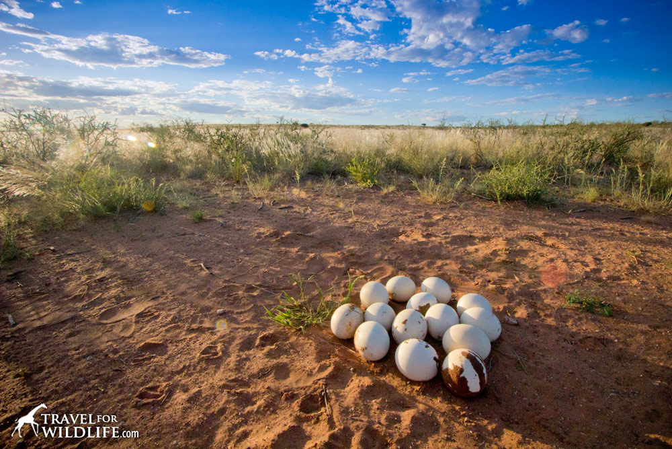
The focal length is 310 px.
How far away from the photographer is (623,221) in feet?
14.6

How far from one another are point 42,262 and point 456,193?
6.21 m

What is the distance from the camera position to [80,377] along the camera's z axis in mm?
2154

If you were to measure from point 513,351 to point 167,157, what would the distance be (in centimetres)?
927

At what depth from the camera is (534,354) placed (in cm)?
229

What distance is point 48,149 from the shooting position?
18.7ft

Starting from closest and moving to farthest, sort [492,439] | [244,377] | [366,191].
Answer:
1. [492,439]
2. [244,377]
3. [366,191]

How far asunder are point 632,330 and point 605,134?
7.19m

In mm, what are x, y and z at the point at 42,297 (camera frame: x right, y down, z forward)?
(-2853, 712, 3047)

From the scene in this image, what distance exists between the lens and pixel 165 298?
3.00 m

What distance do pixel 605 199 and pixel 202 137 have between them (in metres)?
8.99

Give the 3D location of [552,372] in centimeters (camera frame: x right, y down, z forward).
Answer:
(148, 101, 214)

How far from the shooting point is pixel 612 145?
689cm

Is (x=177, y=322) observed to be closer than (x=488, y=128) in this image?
Yes

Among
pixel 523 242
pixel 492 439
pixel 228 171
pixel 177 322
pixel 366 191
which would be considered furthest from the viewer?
pixel 228 171

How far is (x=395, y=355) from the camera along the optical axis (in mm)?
2195

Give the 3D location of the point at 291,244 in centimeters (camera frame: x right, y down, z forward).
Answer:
(-57, 26, 402)

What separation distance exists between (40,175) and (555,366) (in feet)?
22.1

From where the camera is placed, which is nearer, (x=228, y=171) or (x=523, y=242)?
(x=523, y=242)

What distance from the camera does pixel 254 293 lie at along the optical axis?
10.1ft

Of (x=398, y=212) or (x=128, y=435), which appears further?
(x=398, y=212)

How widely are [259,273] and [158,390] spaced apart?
1.48 metres

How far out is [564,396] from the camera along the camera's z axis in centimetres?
198
